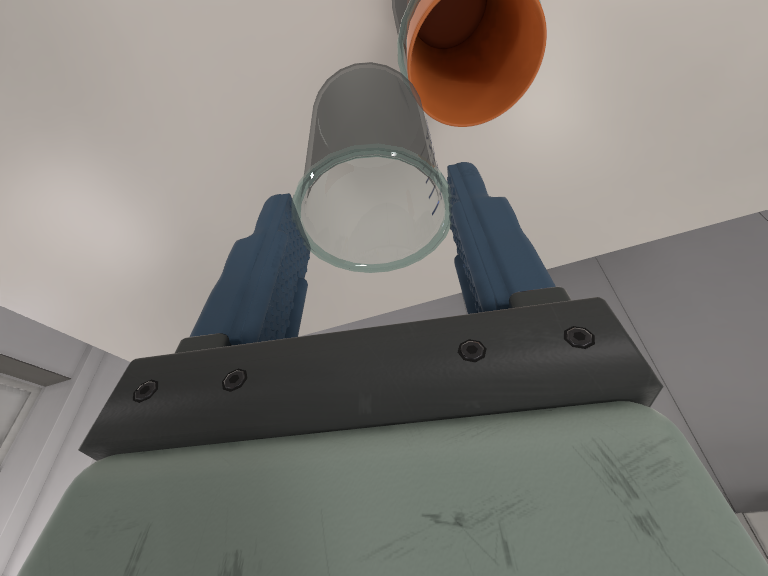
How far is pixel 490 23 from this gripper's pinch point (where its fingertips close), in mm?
196

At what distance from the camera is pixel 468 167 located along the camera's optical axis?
5.18 inches

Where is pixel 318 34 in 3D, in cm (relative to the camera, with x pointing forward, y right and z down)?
(28.7, -5.2, -20.1)

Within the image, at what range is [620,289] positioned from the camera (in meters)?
1.474

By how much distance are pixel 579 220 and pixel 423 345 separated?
477 millimetres

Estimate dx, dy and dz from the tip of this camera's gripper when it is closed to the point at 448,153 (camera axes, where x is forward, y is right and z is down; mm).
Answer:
(227, 72, -108)

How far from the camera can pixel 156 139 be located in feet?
1.143

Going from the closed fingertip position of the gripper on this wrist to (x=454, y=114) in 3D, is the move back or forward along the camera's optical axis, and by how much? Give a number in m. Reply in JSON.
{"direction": "forward", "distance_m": 0.078}

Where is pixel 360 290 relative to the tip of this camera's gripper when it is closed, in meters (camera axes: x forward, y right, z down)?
(0.407, -0.032, 0.036)

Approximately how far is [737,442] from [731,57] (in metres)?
1.273

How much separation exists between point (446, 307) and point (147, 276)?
1.400 m

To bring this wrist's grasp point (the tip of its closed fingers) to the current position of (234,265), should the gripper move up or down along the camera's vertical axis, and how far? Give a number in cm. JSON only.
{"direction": "down", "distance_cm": 2.6}

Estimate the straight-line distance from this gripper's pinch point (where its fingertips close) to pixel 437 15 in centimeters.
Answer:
20.0

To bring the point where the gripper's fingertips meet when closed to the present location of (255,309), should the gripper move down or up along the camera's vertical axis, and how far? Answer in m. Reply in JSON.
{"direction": "down", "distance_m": 0.038}

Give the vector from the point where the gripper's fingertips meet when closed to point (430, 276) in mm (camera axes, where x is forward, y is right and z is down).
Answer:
(388, 74, 15)

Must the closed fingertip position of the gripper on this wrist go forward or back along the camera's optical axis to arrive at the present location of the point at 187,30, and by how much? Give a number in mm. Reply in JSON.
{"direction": "forward", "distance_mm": 130}

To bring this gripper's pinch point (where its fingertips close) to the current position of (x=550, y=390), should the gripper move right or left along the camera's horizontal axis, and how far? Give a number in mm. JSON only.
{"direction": "right", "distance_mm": 29}

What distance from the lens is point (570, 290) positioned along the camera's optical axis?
155.4 centimetres

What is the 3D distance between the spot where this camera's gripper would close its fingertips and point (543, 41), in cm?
13.6

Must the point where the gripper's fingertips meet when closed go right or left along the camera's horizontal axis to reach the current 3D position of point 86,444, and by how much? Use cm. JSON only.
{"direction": "left", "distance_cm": 4.7}
